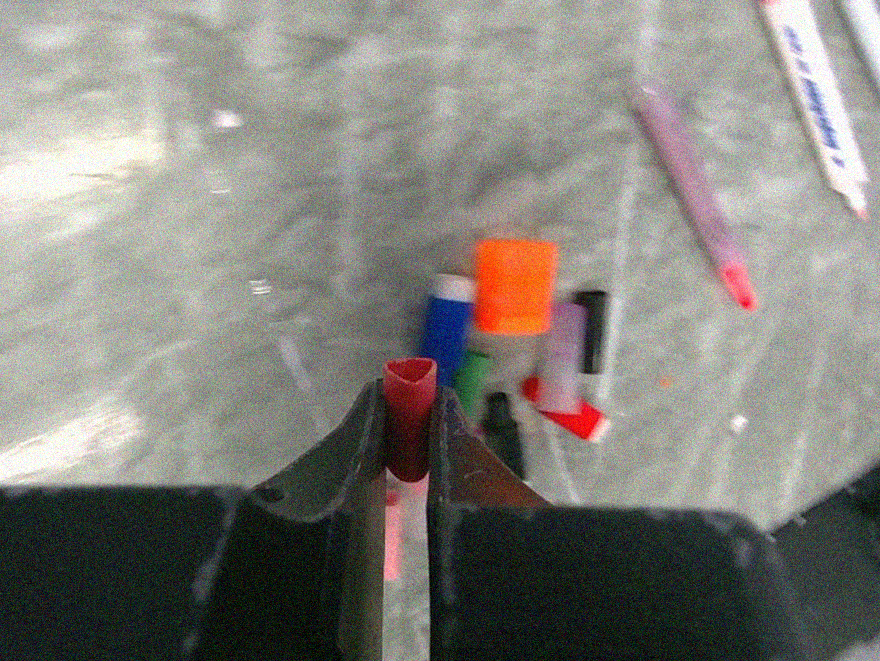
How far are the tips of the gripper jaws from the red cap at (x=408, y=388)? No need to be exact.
2 cm.
